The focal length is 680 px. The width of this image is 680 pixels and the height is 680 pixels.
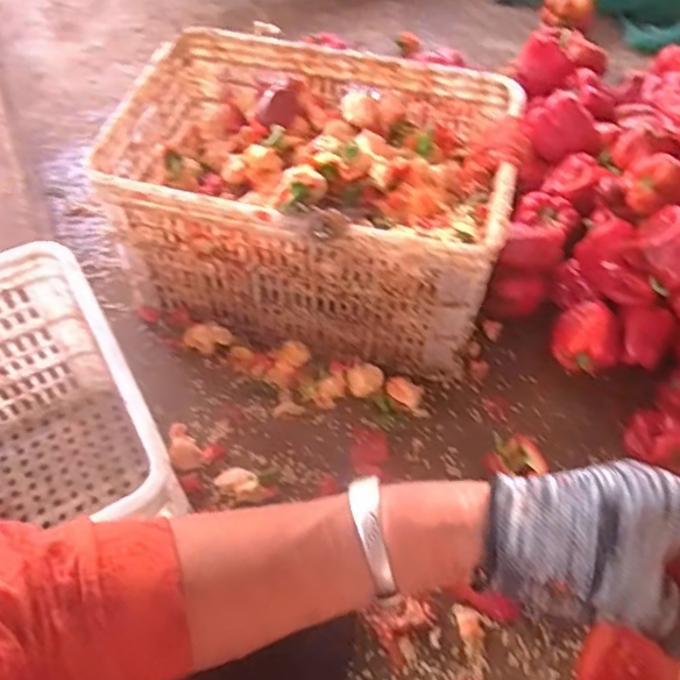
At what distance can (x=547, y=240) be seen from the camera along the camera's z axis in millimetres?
1028

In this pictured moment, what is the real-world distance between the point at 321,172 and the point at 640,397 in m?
0.581

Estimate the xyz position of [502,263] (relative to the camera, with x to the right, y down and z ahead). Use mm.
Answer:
(252, -118, 1049)

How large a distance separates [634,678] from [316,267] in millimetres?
632

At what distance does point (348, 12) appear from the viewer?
5.547 feet

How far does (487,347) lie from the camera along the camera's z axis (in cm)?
104.1

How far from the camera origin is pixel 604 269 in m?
0.982

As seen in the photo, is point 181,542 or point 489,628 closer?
point 181,542

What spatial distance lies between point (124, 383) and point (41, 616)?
390 mm

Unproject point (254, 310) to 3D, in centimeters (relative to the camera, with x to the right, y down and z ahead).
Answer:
(-12.7, -4.4, 100.3)

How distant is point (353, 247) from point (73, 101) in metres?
0.935

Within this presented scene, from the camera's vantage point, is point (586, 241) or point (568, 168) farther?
point (568, 168)

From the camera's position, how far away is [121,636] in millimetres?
277

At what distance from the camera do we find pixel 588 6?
1524 mm

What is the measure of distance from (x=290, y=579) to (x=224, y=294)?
2.383 ft

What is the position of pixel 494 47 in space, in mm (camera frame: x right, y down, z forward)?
(339, -643, 1482)

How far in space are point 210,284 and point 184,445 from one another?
0.230 metres

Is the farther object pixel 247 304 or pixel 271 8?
pixel 271 8

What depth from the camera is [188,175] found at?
3.291 ft

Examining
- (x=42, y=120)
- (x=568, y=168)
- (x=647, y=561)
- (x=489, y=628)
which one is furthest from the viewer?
(x=42, y=120)

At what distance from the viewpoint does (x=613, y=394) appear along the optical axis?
103.1 cm

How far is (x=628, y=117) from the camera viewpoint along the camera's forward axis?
4.109 ft

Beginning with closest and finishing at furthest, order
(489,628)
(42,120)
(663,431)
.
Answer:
(489,628) < (663,431) < (42,120)
